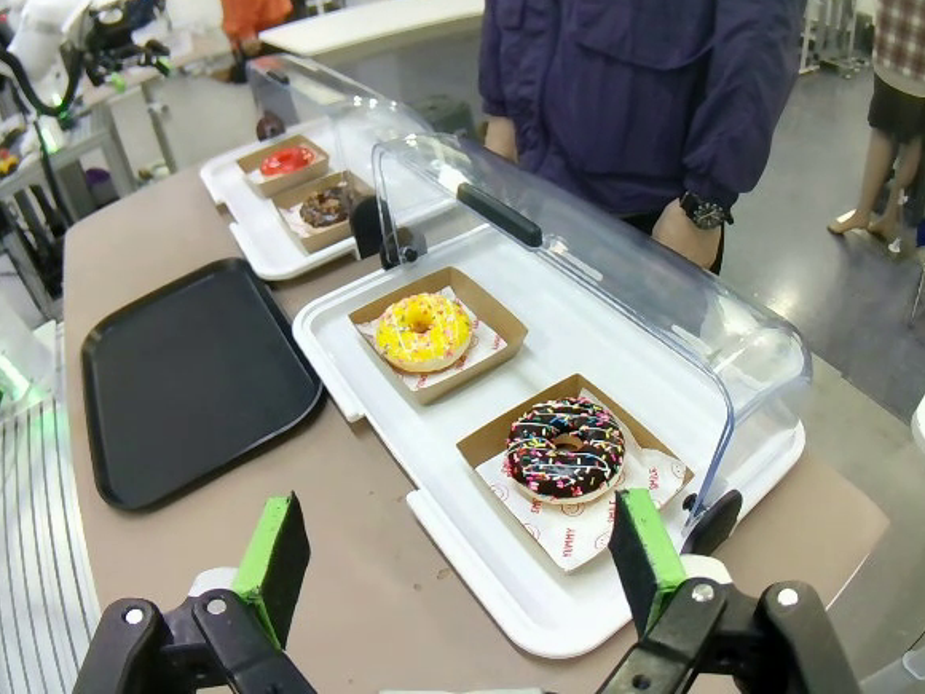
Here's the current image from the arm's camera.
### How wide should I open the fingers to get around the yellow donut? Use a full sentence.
The yellow donut has a width of 94 mm.

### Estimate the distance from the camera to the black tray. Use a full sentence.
In camera coordinates, the black tray has a depth of 577 mm.

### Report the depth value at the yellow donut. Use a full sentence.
The camera sees the yellow donut at a depth of 559 mm.

